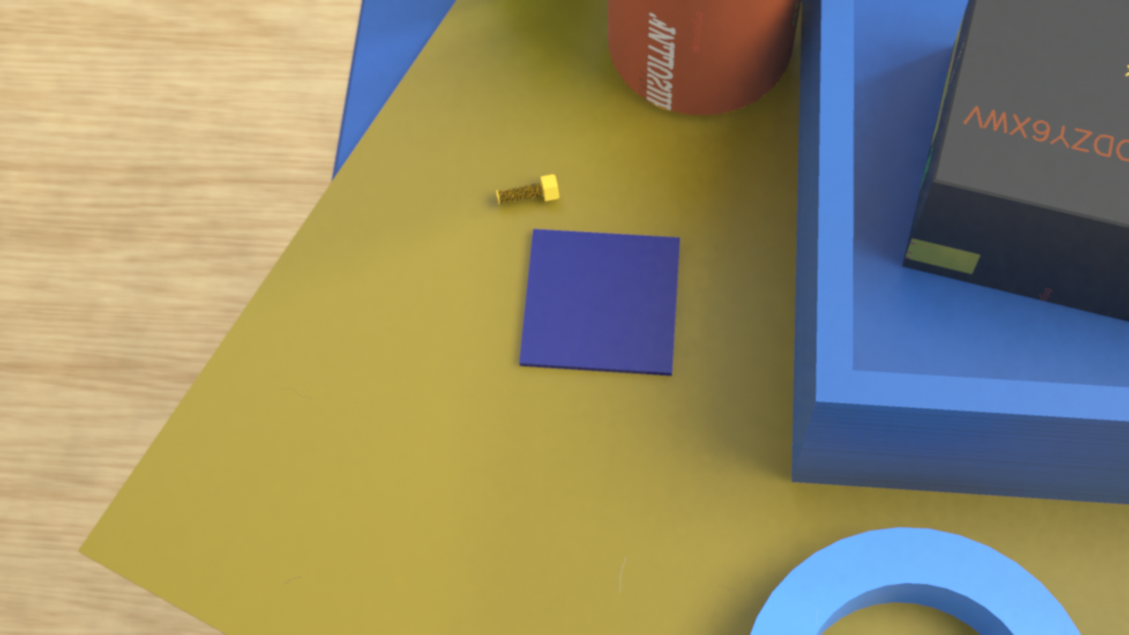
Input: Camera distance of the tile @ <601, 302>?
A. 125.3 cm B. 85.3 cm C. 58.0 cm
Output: C.
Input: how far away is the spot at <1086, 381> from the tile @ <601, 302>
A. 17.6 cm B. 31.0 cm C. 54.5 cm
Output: A.
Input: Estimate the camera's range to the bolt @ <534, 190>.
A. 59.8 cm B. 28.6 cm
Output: A.
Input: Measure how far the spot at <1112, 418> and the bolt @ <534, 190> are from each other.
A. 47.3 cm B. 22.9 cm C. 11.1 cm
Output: B.
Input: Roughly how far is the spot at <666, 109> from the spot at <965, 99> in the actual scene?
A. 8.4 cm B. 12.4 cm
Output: B.
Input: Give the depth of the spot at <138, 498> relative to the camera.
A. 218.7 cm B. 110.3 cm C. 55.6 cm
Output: C.
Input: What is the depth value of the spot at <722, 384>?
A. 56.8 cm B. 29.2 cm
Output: A.
